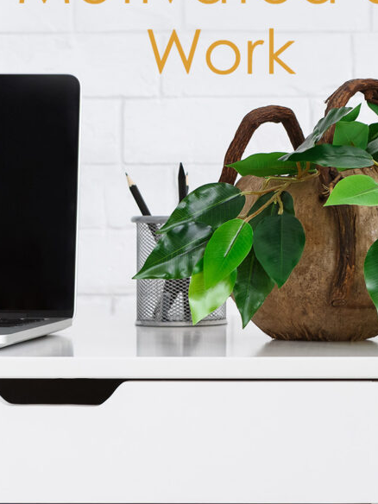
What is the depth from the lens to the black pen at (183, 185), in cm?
197.2
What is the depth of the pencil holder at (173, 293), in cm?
189.4
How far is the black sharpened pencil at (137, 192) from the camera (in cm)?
197.0
